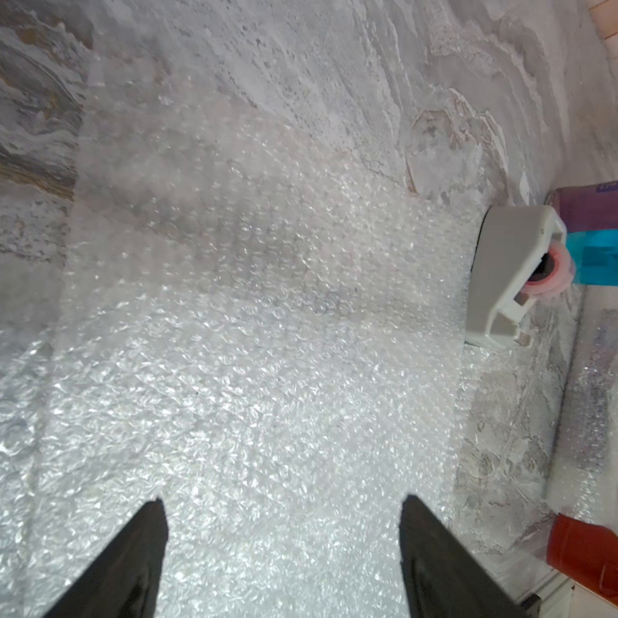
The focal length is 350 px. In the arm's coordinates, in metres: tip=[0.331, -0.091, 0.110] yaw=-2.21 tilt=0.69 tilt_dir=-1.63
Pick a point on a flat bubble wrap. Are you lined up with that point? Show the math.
Flat bubble wrap: pixel (223, 347)
Where the gripper would land, going straight down: (173, 407)
Offset right in the image ≈ 0.027 m
Offset up in the image ≈ 0.025 m
Image right, in the arm's axes = (cos(yaw), sin(yaw)) = (cos(-2.21), sin(-2.21)) = (-0.597, -0.803)
Image up, in the arm's axes = (-sin(yaw), cos(yaw)) = (0.803, -0.597)
Move = offset right · image right + offset up · image up = 0.027 · (-0.597, -0.803) + 0.025 · (0.803, -0.597) = (0.004, -0.037) m
New position = tip + move = (0.331, -0.091) + (0.004, -0.037) = (0.335, -0.128) m
Length of the move = √(0.004² + (-0.037)²) = 0.037 m
Lined up (within 0.02 m)? 0.037 ≥ 0.02, so no
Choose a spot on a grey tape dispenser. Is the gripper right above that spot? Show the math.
Grey tape dispenser: pixel (507, 272)
Where the gripper would land, going straight down: (173, 407)
Offset right in the image ≈ 0.271 m
Offset up in the image ≈ 0.062 m
Image right, in the arm's axes = (cos(yaw), sin(yaw)) = (cos(-2.21), sin(-2.21)) = (-0.597, -0.803)
Image up, in the arm's axes = (-sin(yaw), cos(yaw)) = (0.803, -0.597)
Move = offset right · image right + offset up · image up = 0.271 · (-0.597, -0.803) + 0.062 · (0.803, -0.597) = (-0.112, -0.255) m
New position = tip + move = (0.331, -0.091) + (-0.112, -0.255) = (0.219, -0.346) m
Length of the move = √((-0.112)² + (-0.255)²) = 0.279 m
Lined up (within 0.02 m)? 0.279 ≥ 0.02, so no
